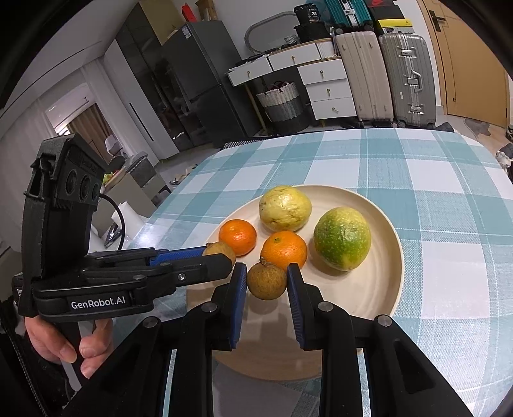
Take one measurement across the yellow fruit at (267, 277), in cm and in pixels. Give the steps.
Physical size ≈ 2.3 cm
Opposite edges: (258, 298), (273, 264)
Apparent size = √((273 - 258)² + (298 - 264)²) = 37 px
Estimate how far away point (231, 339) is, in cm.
6.6
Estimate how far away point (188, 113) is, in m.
1.999
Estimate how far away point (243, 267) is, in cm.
11.5
